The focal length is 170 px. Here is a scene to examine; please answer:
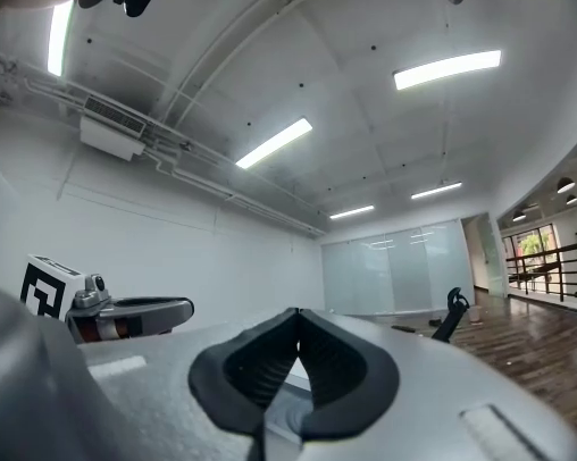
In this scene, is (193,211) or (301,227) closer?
(193,211)

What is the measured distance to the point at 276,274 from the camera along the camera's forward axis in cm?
397.7

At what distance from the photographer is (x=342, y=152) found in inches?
122.23

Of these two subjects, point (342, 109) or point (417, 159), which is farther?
point (417, 159)

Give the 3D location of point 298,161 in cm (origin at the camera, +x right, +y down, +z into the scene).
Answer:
(19.4, -143.0, 340.7)

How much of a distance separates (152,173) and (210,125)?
1.243 metres

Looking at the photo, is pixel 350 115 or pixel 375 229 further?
pixel 375 229

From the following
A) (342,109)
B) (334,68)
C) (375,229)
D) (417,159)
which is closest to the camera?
(334,68)

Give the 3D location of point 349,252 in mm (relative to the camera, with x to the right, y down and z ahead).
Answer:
(1830, 675, 4979)

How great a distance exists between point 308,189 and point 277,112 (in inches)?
95.46

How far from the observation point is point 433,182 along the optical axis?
11.964 feet

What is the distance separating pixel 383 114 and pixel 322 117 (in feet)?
3.269

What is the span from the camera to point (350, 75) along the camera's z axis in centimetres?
164.1

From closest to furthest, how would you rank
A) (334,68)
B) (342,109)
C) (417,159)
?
(334,68)
(342,109)
(417,159)

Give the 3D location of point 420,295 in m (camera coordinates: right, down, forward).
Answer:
(3.256, 1.649, 3.456)

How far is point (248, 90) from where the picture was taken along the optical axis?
6.167ft

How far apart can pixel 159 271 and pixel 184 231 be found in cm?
77.3

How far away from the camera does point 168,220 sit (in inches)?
97.46

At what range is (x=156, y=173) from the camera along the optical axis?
2.411 metres

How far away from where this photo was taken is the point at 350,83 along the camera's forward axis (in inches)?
68.93

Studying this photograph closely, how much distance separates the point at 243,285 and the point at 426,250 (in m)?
4.390

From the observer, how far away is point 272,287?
148.44 inches

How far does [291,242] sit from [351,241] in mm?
1866
